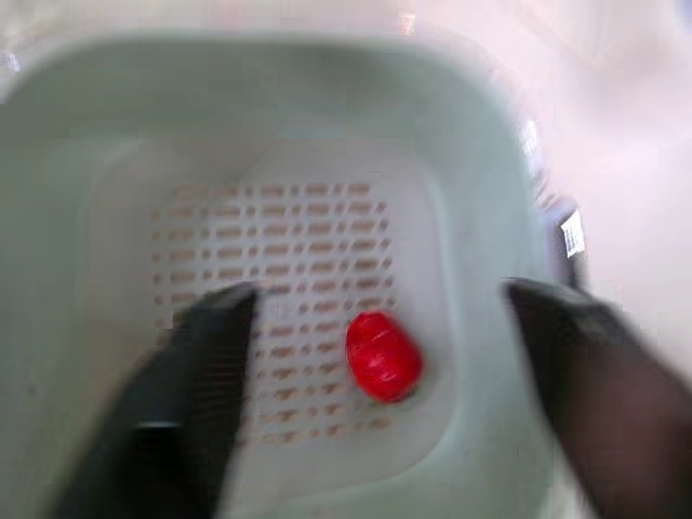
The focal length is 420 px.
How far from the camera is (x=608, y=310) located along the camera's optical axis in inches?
2.90

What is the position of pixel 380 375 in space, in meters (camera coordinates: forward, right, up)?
(0.160, 0.012, -0.044)

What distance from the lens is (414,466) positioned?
165mm

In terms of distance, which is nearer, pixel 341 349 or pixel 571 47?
pixel 341 349

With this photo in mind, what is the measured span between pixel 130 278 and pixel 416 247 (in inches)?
4.48

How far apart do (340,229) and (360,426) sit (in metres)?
0.08

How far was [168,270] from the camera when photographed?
0.529ft

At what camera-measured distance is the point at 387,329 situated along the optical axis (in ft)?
0.54

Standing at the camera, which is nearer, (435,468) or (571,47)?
(435,468)

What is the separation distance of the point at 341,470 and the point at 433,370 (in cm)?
5.3

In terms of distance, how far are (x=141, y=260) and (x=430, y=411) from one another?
0.13 metres

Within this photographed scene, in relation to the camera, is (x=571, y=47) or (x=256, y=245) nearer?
(x=256, y=245)

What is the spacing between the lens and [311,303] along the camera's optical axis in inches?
6.62

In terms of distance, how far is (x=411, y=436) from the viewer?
0.17 meters

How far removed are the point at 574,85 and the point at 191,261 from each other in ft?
0.66

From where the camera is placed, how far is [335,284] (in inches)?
6.73

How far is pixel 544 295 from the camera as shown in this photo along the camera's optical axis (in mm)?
85

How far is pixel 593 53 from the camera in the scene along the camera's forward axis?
8.49 inches

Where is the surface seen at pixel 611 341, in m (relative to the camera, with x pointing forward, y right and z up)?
(0.067, 0.042, -0.013)

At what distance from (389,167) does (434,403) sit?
100 millimetres

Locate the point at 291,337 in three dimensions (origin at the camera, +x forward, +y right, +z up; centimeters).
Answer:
(16.4, -2.2, -3.0)
